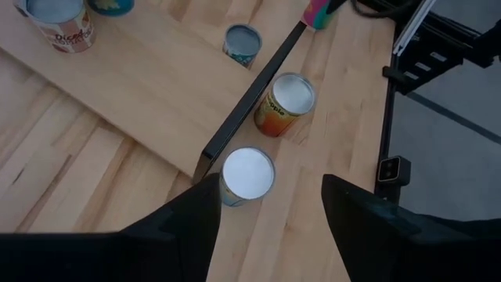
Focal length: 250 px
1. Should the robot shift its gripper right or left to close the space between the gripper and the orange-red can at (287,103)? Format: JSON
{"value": "right"}
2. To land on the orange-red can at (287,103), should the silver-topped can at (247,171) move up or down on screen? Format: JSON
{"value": "up"}
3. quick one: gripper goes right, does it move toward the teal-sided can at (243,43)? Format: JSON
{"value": false}
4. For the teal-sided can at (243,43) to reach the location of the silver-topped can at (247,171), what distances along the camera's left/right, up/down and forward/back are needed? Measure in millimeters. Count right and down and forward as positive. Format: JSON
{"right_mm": 10, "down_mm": 204, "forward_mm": -115}
